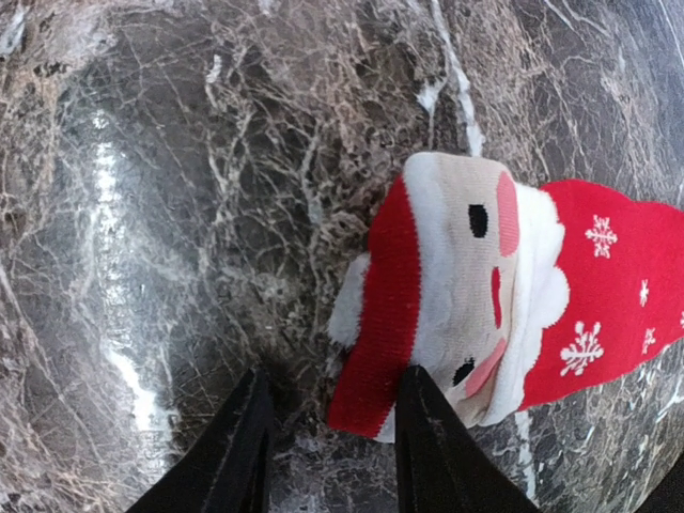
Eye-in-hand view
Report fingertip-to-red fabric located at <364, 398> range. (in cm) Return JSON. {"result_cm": 1.4}
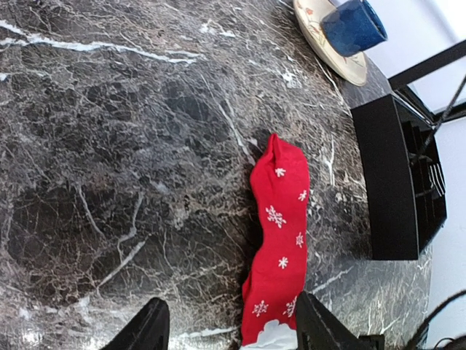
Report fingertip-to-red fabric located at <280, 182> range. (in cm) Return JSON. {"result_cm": 14.4}
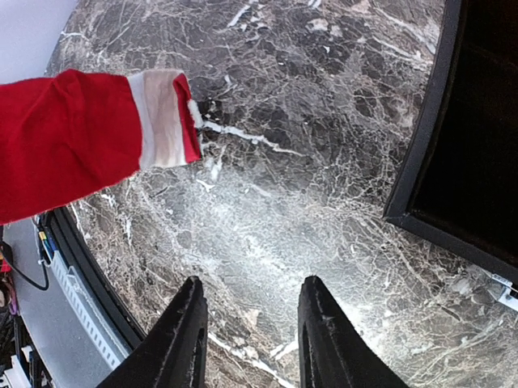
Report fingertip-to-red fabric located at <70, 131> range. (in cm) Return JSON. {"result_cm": 12.4}
